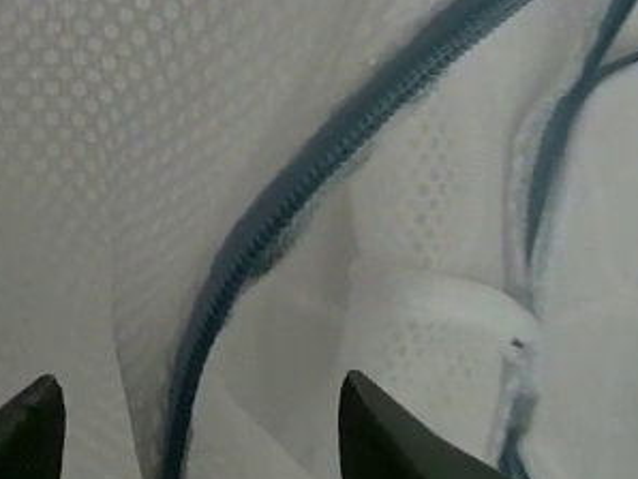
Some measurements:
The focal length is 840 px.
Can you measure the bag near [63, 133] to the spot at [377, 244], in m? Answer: The distance is about 0.089 metres.
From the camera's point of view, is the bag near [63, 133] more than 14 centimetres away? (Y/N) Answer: Y
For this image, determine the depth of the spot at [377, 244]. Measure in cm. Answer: Estimated at 22.7 centimetres.
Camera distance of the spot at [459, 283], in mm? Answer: 235 millimetres.
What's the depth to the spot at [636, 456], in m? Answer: It's 0.315 metres away.
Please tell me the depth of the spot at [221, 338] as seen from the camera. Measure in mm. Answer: Approximately 209 millimetres.
